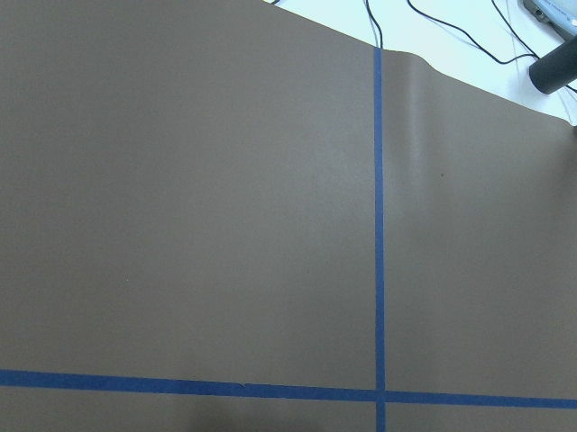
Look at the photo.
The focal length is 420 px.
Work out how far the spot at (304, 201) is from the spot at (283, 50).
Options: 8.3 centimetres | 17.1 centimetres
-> 17.1 centimetres
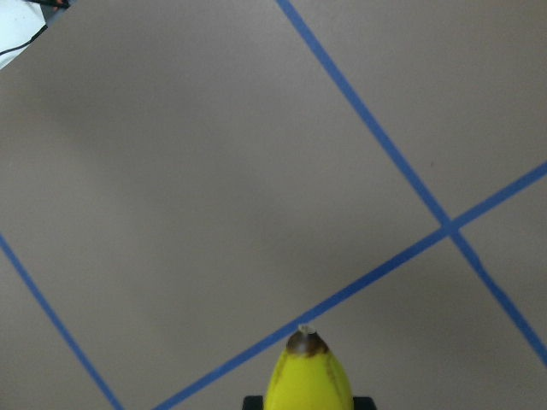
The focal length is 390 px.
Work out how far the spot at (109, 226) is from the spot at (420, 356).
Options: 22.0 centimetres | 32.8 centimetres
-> 32.8 centimetres
